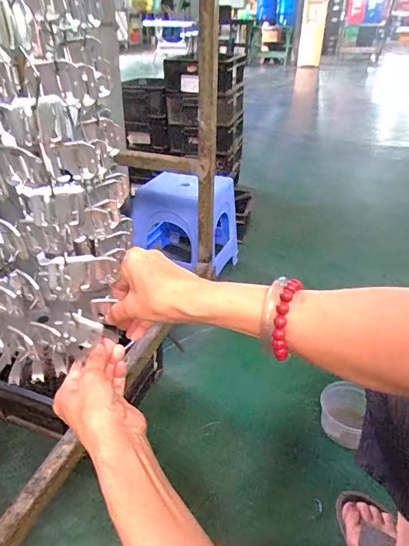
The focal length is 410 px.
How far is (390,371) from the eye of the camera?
0.881ft

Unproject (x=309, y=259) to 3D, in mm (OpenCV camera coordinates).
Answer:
(386, -49, 1503)

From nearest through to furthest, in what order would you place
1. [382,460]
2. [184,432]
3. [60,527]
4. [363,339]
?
[363,339], [382,460], [60,527], [184,432]

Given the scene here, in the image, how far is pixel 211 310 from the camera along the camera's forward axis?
32.2cm

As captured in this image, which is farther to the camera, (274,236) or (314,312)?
(274,236)

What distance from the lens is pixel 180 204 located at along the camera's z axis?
42.16 inches

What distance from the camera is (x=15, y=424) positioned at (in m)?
0.79

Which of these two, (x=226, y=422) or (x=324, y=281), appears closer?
(x=226, y=422)

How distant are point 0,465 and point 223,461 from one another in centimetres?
40.1

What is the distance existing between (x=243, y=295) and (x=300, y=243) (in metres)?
1.25

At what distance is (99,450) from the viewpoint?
0.33 metres

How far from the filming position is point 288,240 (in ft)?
4.91

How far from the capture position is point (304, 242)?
1.52 m

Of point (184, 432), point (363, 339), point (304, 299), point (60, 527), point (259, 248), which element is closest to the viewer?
point (363, 339)

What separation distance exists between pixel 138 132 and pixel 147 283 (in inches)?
55.20

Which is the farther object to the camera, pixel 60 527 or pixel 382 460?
pixel 60 527

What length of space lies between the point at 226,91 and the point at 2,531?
1478 millimetres

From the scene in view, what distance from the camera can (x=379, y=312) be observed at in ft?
0.88

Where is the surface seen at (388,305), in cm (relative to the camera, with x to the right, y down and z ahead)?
(12.2, 2.1, 27.0)

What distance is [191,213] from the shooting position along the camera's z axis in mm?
1058

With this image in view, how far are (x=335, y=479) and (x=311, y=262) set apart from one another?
0.89 meters

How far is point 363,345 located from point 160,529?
0.628 feet

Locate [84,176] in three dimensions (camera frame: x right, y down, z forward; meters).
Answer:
(-0.096, -0.078, 0.324)
